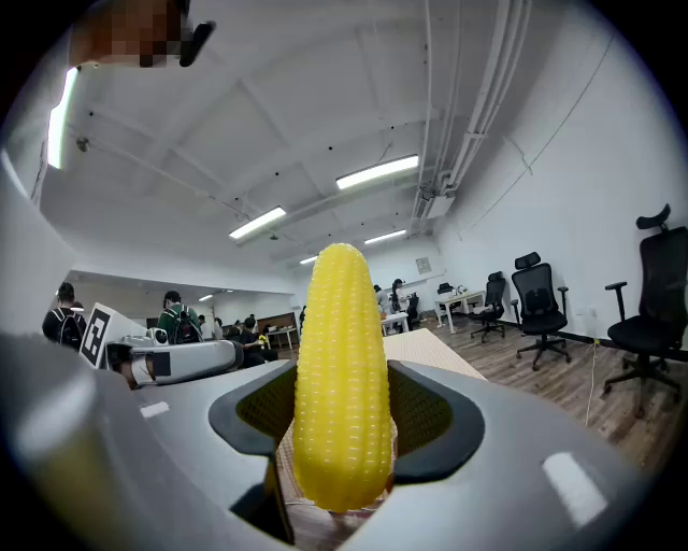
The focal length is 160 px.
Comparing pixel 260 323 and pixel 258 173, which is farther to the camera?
pixel 260 323

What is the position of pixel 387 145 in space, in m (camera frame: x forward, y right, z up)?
(2.307, 0.772, 2.303)

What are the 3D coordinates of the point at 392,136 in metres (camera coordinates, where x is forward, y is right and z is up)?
(2.120, 0.826, 2.360)

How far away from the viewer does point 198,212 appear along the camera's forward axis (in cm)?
252.6

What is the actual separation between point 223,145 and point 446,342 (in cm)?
496.4

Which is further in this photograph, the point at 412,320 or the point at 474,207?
the point at 412,320

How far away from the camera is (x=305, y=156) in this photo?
2285 millimetres

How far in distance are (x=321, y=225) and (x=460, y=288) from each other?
12.731 feet

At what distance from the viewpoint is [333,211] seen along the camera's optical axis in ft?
12.277

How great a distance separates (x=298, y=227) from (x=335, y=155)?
83.77 inches

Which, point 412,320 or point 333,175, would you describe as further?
point 412,320

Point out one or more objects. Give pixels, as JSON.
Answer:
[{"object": "corn cob", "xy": [342, 377]}]

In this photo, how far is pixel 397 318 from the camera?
2.703m

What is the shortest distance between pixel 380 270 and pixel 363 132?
416.6cm

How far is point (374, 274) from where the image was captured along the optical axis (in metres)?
5.581

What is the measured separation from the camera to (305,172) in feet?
8.537

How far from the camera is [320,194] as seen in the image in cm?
320.7

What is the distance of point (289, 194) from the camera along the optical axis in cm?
299.7
